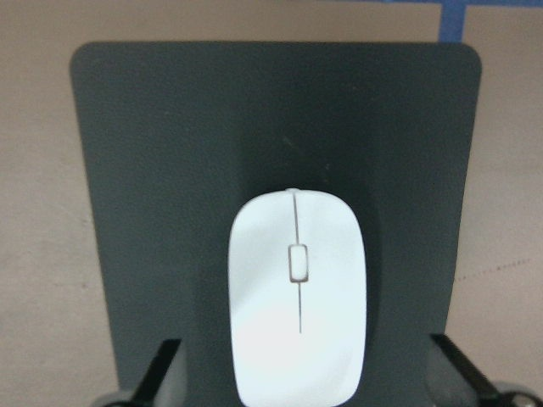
The left-right offset of the mouse seen at <297, 253> with respect to the end effector is 2 mm to the left.
The mouse seen at <297, 253> lies at roughly 160 mm from the camera.
